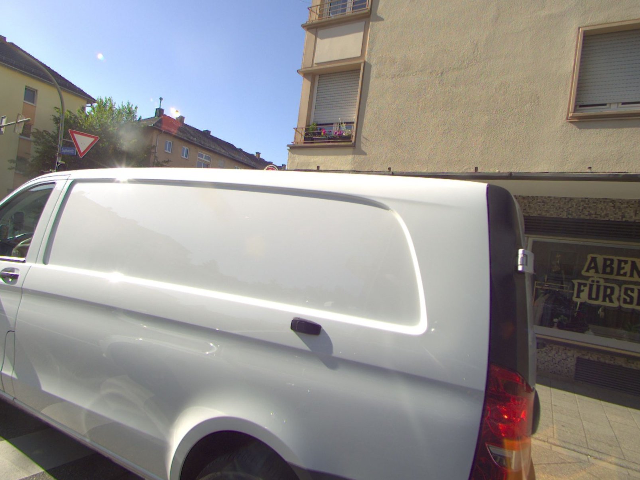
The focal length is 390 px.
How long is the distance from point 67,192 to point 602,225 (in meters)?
7.23

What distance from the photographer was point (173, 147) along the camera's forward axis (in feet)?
145

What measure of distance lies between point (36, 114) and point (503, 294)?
40.0 m

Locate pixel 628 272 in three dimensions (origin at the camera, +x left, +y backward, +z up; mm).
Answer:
(-4547, -6058, -470)

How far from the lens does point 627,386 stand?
603cm

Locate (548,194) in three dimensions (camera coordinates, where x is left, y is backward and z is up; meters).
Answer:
(-3.67, -6.59, 0.70)

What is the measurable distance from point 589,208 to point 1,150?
3779 cm

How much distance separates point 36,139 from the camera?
28.6 metres

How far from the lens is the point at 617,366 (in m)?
6.05

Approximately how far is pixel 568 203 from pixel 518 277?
20.8 ft

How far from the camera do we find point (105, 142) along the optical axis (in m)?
28.6

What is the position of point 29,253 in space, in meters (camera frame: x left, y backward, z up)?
(1.82, -2.39, -0.08)

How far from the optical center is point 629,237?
6.18 meters

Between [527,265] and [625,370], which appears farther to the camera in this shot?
[625,370]

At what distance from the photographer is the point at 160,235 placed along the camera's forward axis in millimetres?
2055

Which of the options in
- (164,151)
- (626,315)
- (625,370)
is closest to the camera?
(625,370)

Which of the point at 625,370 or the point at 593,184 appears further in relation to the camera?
the point at 625,370

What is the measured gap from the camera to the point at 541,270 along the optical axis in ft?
4.32

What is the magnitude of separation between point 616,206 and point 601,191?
0.48 m

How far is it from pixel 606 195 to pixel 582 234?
25.1 inches

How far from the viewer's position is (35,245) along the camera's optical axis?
249cm

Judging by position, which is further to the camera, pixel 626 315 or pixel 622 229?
pixel 626 315

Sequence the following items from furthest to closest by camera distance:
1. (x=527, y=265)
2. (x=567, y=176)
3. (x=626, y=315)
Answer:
(x=626, y=315)
(x=567, y=176)
(x=527, y=265)
